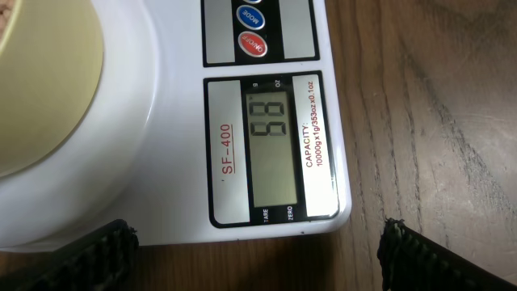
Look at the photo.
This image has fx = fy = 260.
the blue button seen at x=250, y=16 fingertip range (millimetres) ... 104
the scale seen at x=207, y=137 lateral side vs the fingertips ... left
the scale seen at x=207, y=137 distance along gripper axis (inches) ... 1.5
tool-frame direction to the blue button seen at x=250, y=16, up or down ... up
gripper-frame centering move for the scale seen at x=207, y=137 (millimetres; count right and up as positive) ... -23, 24
